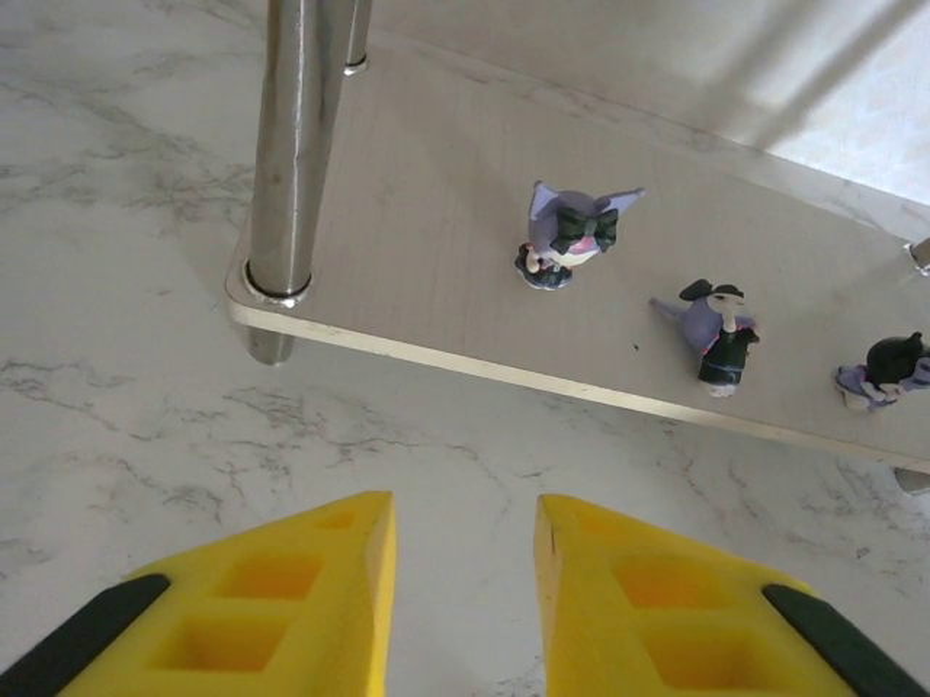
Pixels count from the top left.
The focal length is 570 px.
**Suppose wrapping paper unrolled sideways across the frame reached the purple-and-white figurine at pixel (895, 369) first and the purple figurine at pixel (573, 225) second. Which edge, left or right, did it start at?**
Right.

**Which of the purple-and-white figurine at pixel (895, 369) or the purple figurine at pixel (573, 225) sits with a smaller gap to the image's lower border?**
The purple-and-white figurine.

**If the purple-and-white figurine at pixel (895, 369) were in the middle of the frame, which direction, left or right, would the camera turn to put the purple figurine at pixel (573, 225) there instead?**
Left.

